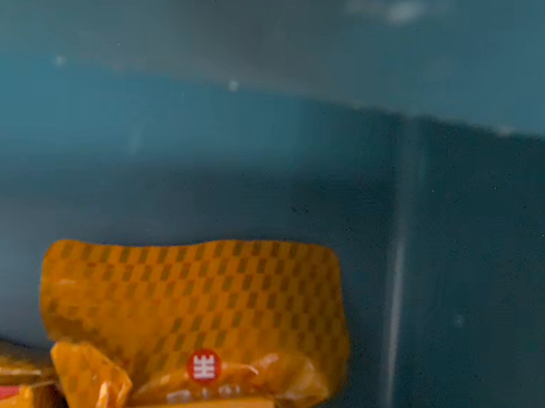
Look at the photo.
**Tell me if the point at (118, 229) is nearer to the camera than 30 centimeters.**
yep

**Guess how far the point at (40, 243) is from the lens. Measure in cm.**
11.3 centimeters

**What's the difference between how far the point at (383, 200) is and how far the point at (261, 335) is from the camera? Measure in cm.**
2.5 centimeters

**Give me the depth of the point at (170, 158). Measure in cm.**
12.1 centimeters

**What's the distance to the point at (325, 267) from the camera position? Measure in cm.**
11.7 centimeters

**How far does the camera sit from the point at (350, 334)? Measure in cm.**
12.0 centimeters

